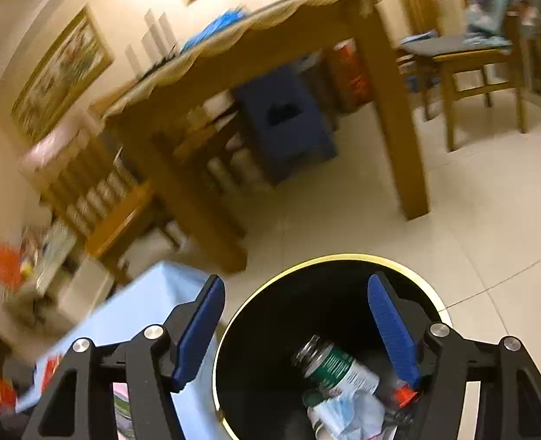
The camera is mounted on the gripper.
Operator: Looking at this photo, is the surface at (366, 160) farther from the camera than the surface at (327, 280)? Yes or no?
Robot: Yes.
Operator: Tell me the distance between the camera and the surface at (478, 105). Roughly is fine. Reply in plain English.
Robot: It's roughly 1077 mm from the lens.
Operator: depth check: the surface at (152, 11) beyond the surface at (209, 200)? Yes or no?
Robot: Yes.
Operator: the surface at (429, 307) vs the surface at (425, 95), which is further away
Reply in plain English.
Robot: The surface at (425, 95).
Operator: I'm wondering how far the surface at (429, 307) is from the surface at (209, 200). Roughly is fine. Reply in plain English.
Robot: I get 869 mm.
